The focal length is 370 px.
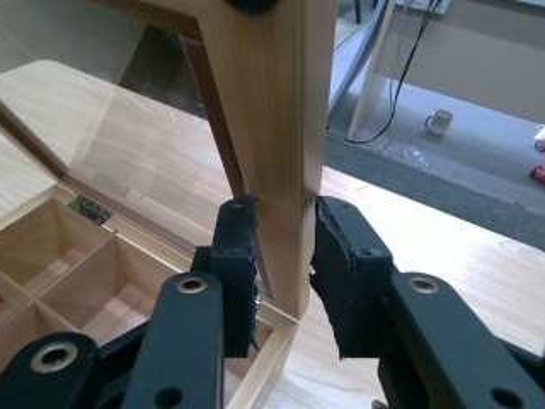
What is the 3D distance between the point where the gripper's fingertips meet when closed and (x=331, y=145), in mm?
1640

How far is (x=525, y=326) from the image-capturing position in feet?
1.13

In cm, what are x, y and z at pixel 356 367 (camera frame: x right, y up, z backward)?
(6.7, -12.9, -29.7)

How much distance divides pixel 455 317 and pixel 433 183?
166.6cm

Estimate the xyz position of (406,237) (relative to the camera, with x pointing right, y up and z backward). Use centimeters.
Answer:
(14.5, -3.6, -41.0)

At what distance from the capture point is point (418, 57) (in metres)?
1.41

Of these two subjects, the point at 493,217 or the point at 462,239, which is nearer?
the point at 462,239

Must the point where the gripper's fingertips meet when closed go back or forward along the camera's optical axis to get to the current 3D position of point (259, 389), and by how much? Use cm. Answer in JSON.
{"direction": "forward", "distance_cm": 9.3}

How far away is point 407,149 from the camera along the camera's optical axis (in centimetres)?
175.6

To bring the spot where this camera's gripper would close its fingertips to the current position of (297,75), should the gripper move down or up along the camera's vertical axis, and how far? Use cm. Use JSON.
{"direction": "up", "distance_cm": 3.3}

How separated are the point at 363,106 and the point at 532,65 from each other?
0.61 m

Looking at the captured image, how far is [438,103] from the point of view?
2.14m

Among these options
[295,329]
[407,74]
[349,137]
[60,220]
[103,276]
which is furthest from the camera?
[349,137]

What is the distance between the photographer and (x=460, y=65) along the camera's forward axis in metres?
1.37

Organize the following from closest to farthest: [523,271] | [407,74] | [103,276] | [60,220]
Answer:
1. [103,276]
2. [60,220]
3. [523,271]
4. [407,74]

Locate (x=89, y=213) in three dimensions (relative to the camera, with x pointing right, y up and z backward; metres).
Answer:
(-0.143, -0.007, -0.282)

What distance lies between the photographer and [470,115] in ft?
6.84

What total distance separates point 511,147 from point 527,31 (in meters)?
0.80

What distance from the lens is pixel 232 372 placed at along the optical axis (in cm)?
27.5

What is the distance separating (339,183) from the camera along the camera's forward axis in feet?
1.52

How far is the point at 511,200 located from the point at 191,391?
72.05 inches

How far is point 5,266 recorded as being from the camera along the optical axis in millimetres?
276

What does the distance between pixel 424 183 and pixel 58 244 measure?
1.52m

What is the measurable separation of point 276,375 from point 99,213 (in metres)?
0.18

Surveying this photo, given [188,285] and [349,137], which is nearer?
[188,285]

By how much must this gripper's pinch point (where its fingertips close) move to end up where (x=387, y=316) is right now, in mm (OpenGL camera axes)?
(20, -16, 36)

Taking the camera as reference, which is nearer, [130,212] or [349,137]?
[130,212]
